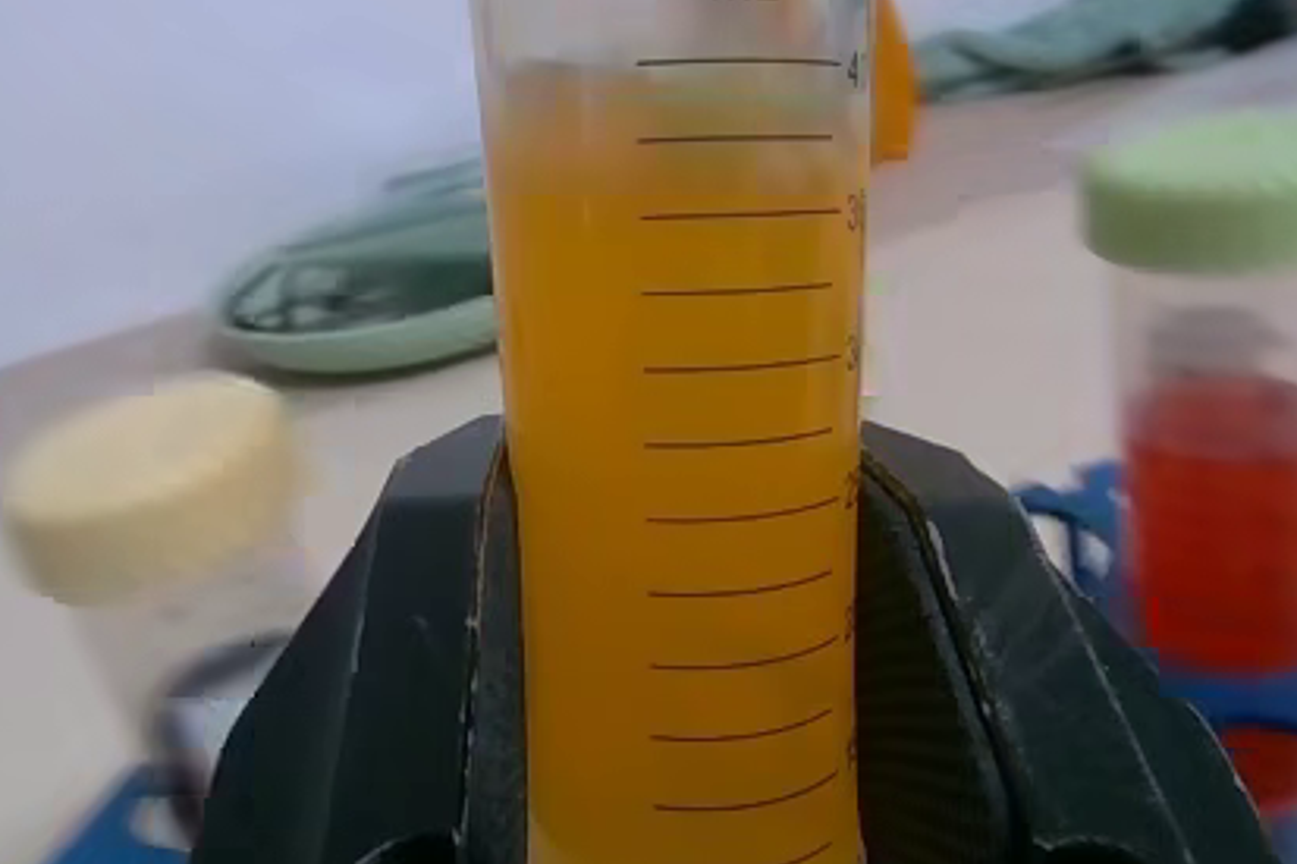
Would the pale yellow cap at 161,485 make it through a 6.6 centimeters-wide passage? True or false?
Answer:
True
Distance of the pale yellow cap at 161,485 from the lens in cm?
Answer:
14.7
